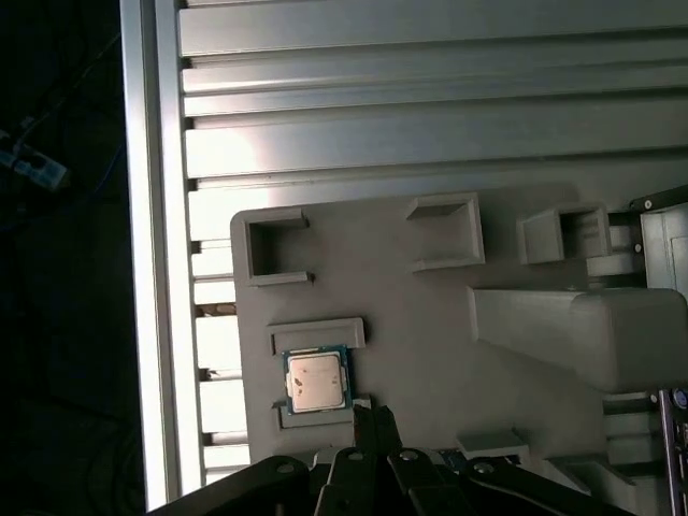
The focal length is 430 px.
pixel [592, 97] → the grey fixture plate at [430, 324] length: 0.18 m
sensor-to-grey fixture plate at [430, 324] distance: 0.26 m
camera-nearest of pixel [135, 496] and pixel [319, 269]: pixel [319, 269]
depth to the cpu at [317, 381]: 0.24 m
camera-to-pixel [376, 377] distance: 0.26 m
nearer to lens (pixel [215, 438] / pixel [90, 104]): pixel [215, 438]
